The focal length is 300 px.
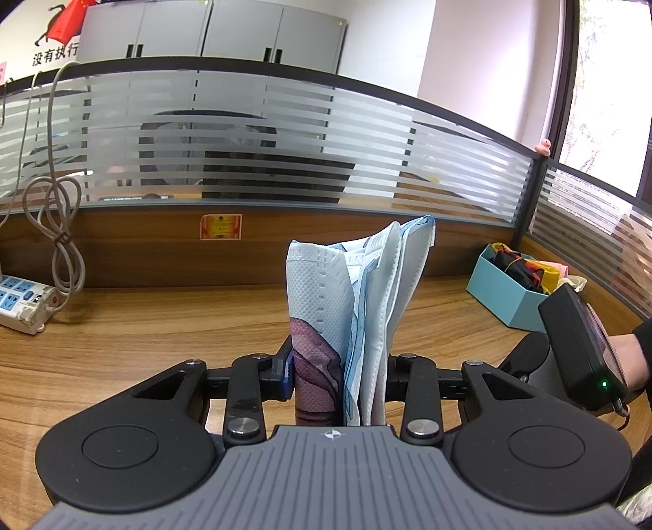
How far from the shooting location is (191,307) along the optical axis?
41.3 cm

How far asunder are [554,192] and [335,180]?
0.588 meters

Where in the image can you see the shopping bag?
(350, 294)

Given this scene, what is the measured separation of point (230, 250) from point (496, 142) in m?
0.576

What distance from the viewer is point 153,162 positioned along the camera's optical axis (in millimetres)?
350

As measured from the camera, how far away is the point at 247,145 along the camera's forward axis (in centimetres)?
39.2

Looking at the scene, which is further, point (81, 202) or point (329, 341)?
point (81, 202)

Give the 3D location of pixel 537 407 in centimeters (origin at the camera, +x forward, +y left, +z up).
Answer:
(6.1, -5.3, -3.5)

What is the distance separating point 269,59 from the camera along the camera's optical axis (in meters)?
1.642

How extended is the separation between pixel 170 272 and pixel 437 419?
460 mm

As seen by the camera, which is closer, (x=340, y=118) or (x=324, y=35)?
(x=340, y=118)

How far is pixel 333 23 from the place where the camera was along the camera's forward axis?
163.5cm

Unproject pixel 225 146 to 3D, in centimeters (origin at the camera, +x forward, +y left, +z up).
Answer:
(38.1, 14.7, 17.0)

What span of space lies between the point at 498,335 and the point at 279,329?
38.8 cm

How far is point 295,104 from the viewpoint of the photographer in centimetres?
38.4

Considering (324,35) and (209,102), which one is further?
(324,35)

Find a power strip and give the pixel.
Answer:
(24, 301)

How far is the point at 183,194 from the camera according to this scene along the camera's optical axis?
0.392m

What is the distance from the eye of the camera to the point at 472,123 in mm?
510
